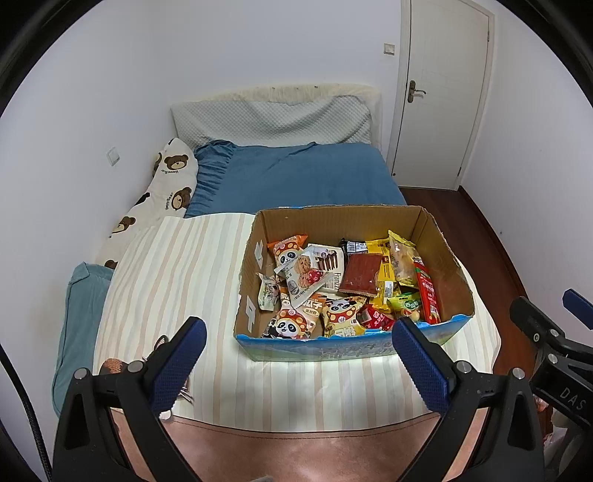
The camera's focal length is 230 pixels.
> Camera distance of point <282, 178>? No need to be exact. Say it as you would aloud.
One hundred twenty-one centimetres
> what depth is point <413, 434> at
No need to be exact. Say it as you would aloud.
Twenty-five centimetres
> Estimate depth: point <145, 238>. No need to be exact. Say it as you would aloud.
Fifty-one centimetres
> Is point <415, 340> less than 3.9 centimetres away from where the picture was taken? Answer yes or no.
No
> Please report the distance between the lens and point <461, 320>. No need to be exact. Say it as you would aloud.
Twenty-five centimetres
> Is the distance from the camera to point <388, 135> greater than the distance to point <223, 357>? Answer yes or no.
Yes
